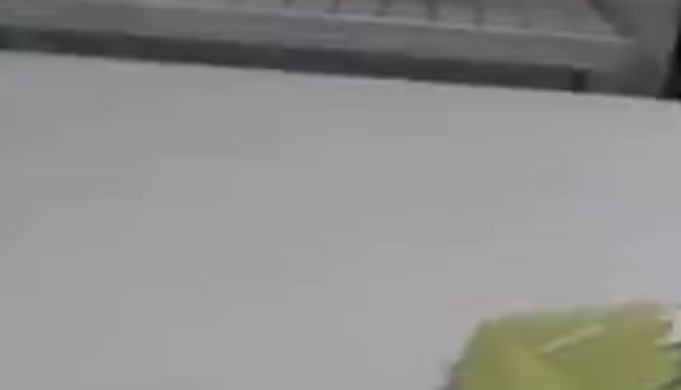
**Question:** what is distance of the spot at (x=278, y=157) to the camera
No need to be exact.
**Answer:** 45 cm

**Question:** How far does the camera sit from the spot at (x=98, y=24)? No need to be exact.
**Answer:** 103 cm

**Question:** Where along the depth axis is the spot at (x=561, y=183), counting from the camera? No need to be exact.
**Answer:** 44 cm

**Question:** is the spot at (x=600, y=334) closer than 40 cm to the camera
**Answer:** yes

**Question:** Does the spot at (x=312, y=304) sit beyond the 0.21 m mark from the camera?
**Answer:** yes

